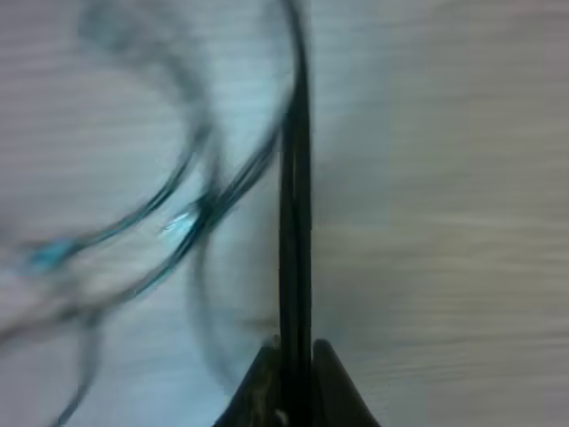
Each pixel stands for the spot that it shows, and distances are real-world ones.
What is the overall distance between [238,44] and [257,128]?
0.145 feet

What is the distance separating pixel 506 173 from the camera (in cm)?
22.1

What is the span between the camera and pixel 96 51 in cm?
20.6

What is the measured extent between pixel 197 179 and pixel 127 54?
2.86 inches

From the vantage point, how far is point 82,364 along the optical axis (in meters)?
0.227

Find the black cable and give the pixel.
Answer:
(259, 164)

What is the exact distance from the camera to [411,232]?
22.3cm

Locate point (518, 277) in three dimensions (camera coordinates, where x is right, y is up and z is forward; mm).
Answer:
(142, -39, 229)

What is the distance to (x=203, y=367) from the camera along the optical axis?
0.752 feet

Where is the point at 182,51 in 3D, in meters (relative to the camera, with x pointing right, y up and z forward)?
(-0.052, 0.084, 0.207)

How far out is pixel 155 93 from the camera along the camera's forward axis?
0.686 feet

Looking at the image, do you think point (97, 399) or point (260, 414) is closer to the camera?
point (260, 414)

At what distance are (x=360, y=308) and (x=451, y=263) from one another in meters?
0.060

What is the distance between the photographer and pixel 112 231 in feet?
0.714

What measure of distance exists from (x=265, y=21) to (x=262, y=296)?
5.85 inches

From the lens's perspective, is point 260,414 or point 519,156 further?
point 519,156

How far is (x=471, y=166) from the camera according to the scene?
220 millimetres

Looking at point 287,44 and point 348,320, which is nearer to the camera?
point 287,44
